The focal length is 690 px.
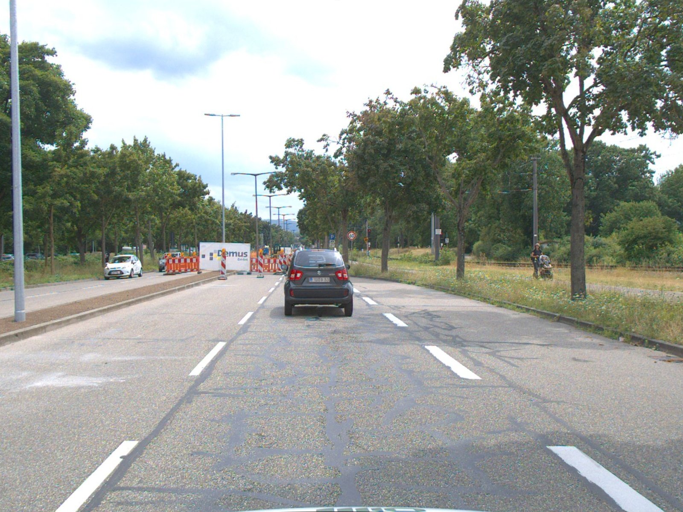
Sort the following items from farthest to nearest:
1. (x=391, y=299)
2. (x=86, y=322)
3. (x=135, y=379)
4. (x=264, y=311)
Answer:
(x=391, y=299)
(x=264, y=311)
(x=86, y=322)
(x=135, y=379)

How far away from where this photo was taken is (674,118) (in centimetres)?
1451

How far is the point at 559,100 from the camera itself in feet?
54.6

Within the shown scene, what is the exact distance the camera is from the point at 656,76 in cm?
1390

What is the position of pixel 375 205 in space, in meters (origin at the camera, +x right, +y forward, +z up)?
(2.27, 46.20, 3.23)

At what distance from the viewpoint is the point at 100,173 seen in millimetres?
39903

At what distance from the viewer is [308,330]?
1345 centimetres

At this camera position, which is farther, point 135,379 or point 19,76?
point 19,76

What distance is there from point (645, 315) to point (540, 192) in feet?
183

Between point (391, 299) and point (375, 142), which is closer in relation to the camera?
point (391, 299)

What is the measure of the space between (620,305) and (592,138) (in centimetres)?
396

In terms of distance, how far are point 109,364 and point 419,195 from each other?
31.7 m

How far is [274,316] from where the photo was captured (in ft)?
53.4

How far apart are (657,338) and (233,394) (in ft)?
25.3

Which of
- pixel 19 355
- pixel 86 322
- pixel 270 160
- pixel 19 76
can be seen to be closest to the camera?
pixel 19 355

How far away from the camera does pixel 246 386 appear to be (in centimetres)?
795

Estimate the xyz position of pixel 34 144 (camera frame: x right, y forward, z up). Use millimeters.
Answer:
(-18477, 41245, 6411)

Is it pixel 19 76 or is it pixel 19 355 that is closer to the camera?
pixel 19 355

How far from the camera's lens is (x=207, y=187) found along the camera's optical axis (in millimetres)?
70258

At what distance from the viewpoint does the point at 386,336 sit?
1268 cm

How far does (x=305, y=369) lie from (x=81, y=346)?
4.11m

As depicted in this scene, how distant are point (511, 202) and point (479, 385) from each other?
221 ft

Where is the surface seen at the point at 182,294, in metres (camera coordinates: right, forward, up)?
(-5.81, 25.08, -1.32)
